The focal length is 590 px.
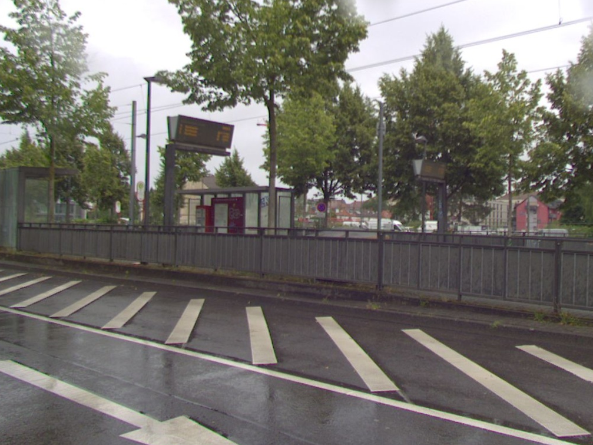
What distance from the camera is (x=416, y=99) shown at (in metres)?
34.4

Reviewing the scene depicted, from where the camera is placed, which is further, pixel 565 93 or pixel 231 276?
pixel 565 93

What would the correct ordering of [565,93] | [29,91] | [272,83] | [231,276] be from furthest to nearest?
[565,93]
[29,91]
[231,276]
[272,83]

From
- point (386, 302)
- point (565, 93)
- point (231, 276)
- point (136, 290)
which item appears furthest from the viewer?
point (565, 93)

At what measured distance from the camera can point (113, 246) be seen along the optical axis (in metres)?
15.2

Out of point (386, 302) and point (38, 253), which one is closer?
point (386, 302)

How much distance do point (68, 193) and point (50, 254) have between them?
56.4m

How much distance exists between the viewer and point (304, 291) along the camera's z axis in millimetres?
10280

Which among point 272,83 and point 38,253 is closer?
point 272,83

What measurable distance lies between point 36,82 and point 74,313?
33.0 feet

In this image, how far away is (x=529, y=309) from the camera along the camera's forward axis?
24.8 feet

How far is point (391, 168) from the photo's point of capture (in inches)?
1357

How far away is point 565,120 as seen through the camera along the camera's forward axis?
28839mm

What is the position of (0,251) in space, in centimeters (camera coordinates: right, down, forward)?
(-990, 95, 2059)

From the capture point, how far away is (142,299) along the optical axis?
11.6 m

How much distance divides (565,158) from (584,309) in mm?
26320

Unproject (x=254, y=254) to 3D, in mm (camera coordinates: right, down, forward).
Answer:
(-794, 594, 11485)

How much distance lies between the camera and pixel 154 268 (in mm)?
13936

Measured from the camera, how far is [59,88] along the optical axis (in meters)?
18.2

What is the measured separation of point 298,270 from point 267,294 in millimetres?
699

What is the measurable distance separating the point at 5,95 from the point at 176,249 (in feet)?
27.9

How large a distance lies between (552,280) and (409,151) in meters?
27.4

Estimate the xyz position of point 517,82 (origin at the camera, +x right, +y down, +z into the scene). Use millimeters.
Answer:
(7863, -4828, 20257)
